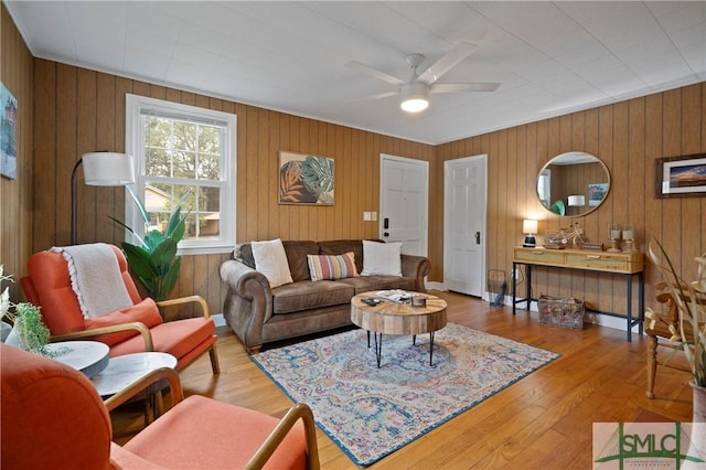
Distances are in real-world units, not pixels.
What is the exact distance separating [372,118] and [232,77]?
6.19ft

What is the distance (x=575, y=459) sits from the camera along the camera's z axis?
1.65 metres

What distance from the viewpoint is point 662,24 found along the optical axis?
2.33m

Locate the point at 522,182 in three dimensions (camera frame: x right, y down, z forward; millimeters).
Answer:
(2292, -709, 4582)

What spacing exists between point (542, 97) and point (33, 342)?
14.8ft

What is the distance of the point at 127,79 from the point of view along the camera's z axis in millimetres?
3193

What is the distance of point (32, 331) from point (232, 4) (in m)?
2.08

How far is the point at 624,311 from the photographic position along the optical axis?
3.70 m

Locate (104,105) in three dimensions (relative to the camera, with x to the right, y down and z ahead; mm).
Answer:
(-2269, -1182, 3088)

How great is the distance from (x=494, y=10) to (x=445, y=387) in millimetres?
2512

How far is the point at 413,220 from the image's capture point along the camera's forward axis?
5.58 metres

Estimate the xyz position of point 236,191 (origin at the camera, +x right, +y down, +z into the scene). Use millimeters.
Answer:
(-1313, -492, 3820)

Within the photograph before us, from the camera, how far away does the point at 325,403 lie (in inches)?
84.3

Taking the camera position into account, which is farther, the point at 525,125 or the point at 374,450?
the point at 525,125

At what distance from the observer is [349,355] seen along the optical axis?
2.86 meters

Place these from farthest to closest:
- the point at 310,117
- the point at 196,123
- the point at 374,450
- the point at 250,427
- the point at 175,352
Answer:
the point at 310,117 > the point at 196,123 > the point at 175,352 > the point at 374,450 > the point at 250,427

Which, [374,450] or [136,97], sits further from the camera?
[136,97]

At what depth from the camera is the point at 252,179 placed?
155 inches

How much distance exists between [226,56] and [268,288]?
1.97 metres

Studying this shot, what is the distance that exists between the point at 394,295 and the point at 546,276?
2493 millimetres

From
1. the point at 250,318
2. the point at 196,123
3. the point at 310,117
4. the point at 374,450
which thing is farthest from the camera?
the point at 310,117

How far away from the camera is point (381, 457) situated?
1666 millimetres

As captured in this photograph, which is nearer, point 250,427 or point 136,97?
point 250,427
